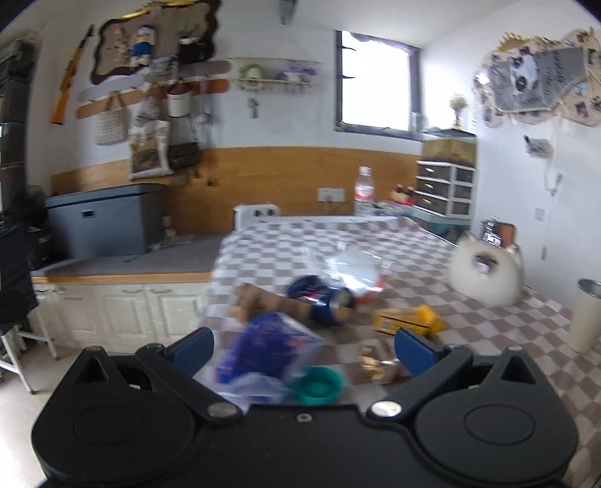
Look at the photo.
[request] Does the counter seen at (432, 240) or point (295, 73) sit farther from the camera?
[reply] Point (295, 73) is farther.
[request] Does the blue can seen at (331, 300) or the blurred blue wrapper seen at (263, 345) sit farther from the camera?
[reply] The blue can is farther.
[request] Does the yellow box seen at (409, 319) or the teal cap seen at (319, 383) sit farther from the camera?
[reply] The yellow box is farther.
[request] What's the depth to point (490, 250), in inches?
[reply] 17.3 inches, roughly.
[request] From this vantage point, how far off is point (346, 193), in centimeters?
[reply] I'd estimate 175.9 centimeters.
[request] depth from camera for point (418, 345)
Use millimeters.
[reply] 106 millimeters.
